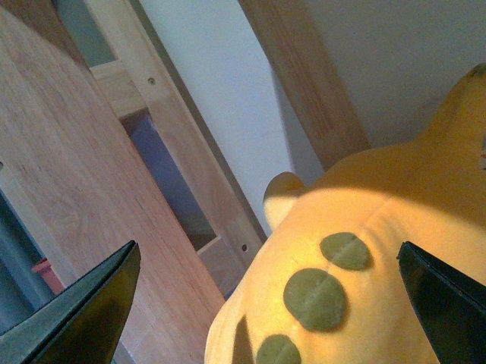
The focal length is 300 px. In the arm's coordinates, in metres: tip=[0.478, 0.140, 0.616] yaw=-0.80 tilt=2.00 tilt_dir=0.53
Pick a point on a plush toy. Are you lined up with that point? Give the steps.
Plush toy: at (358, 273)
Where the gripper would land if lowered vertically: (318, 352)
Error right in the picture: about 0.027 m
Error up in the picture: about 0.017 m
Picture right, in the arm's axes = (cos(yaw), sin(yaw)) = (cos(-0.80), sin(-0.80)) = (0.697, -0.717)
Picture up, in the arm's axes = (-sin(yaw), cos(yaw)) = (0.717, 0.697)
Move = error right * picture right + error up * picture up = 0.027 * (0.697, -0.717) + 0.017 * (0.717, 0.697) = (0.031, -0.008) m
Target = tip + move = (0.478, 0.140) + (0.031, -0.008) = (0.509, 0.132) m
Distance to move = sqrt(0.031^2 + (-0.008)^2) = 0.032 m
Lined up (within 0.02 m)? 0.032 >= 0.02, so no
